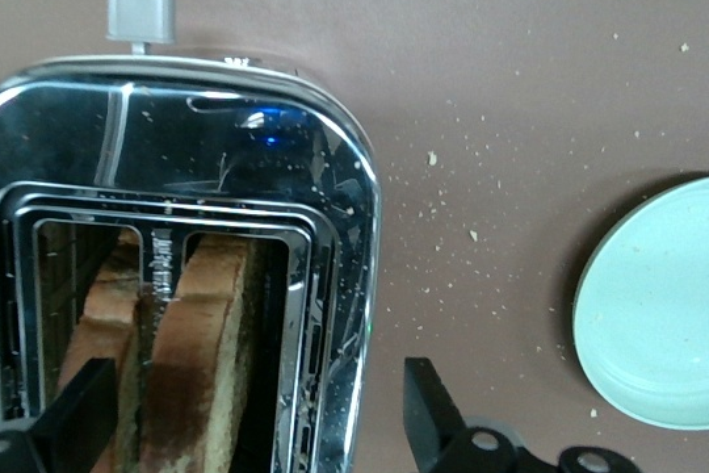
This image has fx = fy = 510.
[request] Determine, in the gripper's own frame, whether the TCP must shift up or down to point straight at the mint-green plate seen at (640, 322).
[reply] Shift down.
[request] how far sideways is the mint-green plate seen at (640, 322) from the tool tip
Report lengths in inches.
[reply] Something like 10.7 inches to the right.
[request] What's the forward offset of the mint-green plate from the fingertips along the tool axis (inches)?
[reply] I'd say 8.3 inches.
